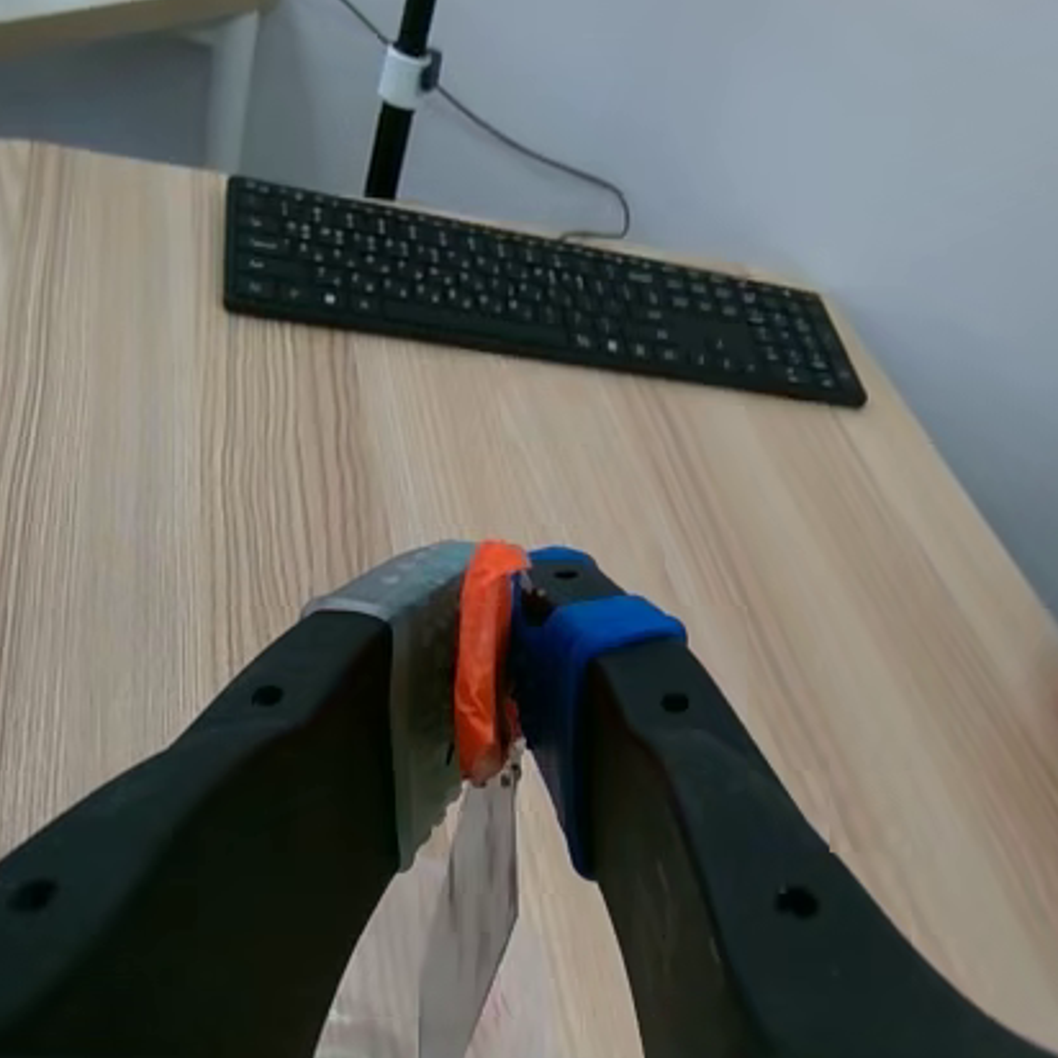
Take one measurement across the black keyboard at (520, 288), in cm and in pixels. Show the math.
Actual span ≈ 40.9 cm
Edges: (223, 243), (837, 337)
Span in the image = √((837 - 223)² + (337 - 243)²) = 621 px
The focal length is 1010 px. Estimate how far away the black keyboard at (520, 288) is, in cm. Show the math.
Distance = focal length · actual span / span in the image = 1010 · 40.9 / 621 = 66.5 cm
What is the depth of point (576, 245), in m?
0.67
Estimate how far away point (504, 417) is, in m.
0.55
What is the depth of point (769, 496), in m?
0.58
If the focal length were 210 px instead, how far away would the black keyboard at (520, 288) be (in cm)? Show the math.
Distance = focal length · actual span / span in the image = 210 · 40.9 / 621 = 13.8 cm
